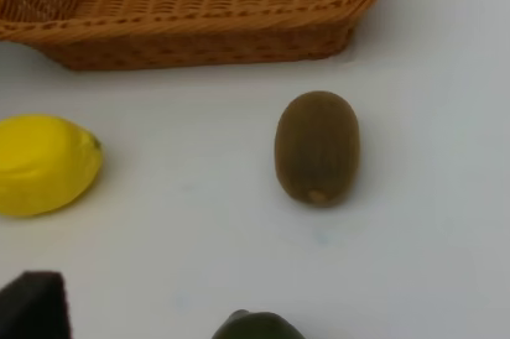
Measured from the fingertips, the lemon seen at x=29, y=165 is 373 mm away.
